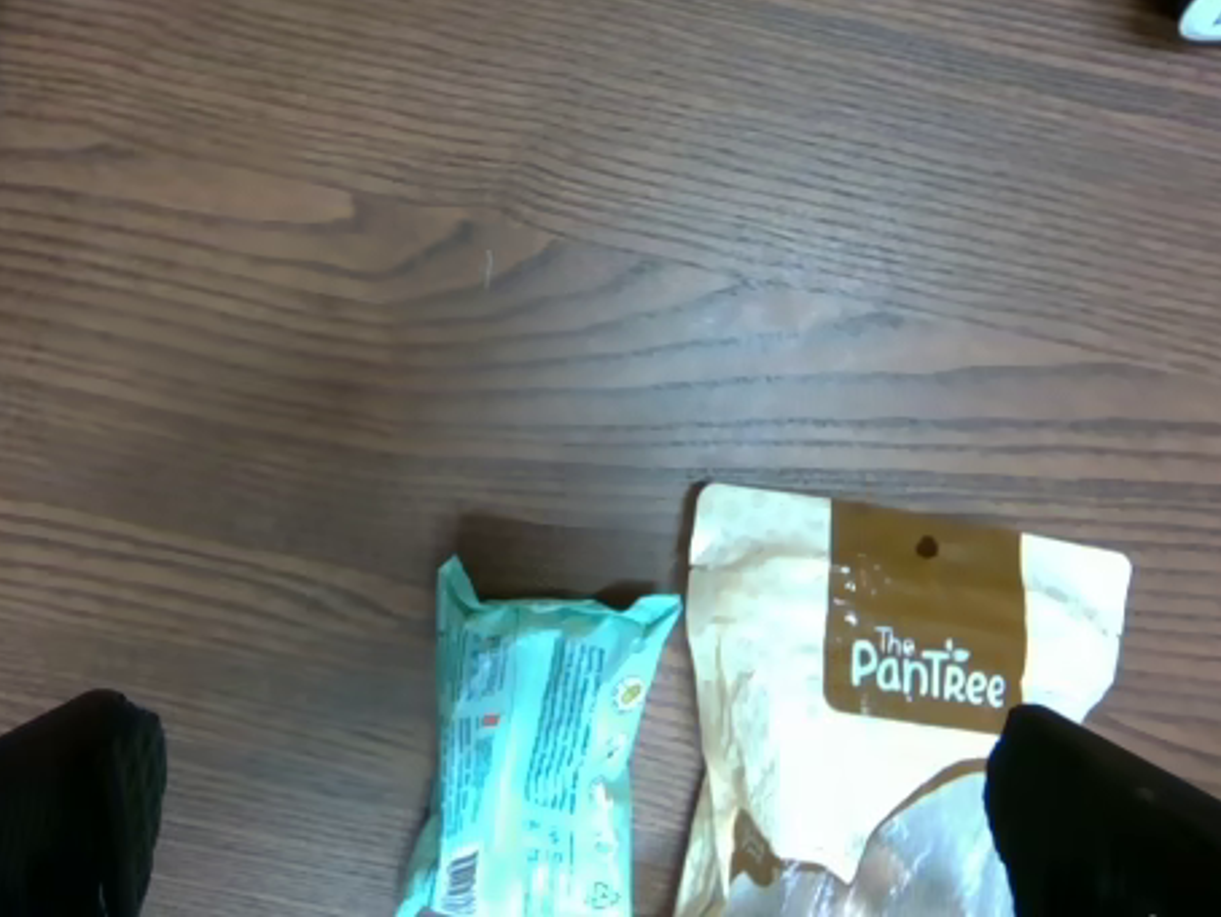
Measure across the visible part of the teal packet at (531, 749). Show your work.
Actual size ≈ 6.1 cm
Endpoints: (439, 738), (631, 762)
Size in pixels = √((631 − 439)² + (762 − 738)²) = 193 px
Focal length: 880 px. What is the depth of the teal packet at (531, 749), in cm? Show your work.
Depth = focal length × actual size / size in pixels = 880 × 6.1 / 193 = 27.8 cm
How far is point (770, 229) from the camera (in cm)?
29.1
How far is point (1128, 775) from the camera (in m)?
0.075
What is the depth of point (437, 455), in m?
0.293
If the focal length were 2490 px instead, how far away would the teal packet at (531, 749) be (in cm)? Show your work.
Depth = focal length × actual size / size in pixels = 2490 × 6.1 / 193 = 78.7 cm
